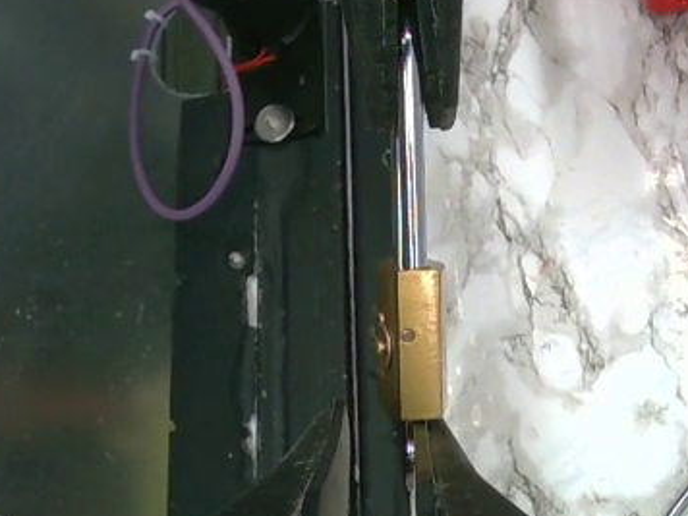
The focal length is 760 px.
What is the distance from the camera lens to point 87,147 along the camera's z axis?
0.611 meters

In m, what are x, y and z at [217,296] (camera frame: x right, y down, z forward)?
(-0.084, 0.027, 0.521)

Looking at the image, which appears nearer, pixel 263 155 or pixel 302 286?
pixel 302 286

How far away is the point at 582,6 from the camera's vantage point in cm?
50.6

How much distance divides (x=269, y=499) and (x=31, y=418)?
496 mm

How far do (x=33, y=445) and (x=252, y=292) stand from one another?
0.617 ft

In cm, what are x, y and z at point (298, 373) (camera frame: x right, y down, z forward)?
(-2.8, 7.4, 48.3)

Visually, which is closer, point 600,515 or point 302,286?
point 600,515

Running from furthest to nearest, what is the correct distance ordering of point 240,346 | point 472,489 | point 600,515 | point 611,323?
point 240,346, point 611,323, point 600,515, point 472,489

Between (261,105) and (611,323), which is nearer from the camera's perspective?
(611,323)

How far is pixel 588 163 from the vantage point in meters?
0.466

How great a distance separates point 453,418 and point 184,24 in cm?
37.8

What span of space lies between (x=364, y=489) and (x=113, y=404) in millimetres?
189

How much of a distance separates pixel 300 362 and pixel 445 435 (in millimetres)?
364

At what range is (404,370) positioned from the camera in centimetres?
12.8

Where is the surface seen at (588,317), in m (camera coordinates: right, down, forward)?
(0.143, 0.035, 0.432)

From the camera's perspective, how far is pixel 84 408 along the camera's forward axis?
0.529 metres

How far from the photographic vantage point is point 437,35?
126 millimetres

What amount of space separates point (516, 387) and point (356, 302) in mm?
118

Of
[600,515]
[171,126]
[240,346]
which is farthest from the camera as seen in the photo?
[171,126]

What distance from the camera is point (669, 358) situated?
408 mm

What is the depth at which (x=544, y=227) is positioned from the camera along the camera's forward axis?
1.513ft

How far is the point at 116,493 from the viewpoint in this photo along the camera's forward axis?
1.631 feet
